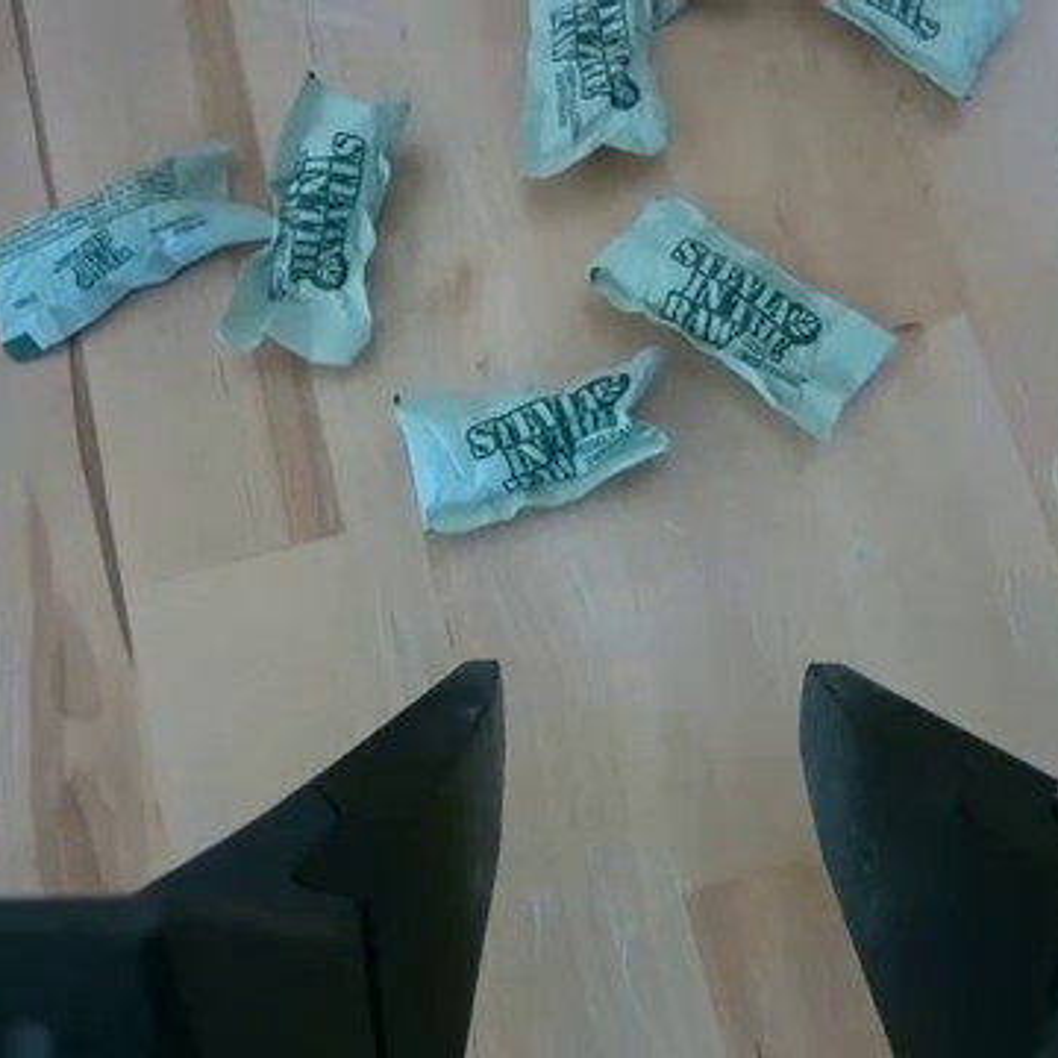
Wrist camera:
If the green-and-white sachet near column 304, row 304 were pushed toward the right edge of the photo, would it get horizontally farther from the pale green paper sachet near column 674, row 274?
No
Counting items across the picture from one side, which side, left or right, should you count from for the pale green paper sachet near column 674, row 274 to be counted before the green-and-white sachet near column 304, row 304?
Right
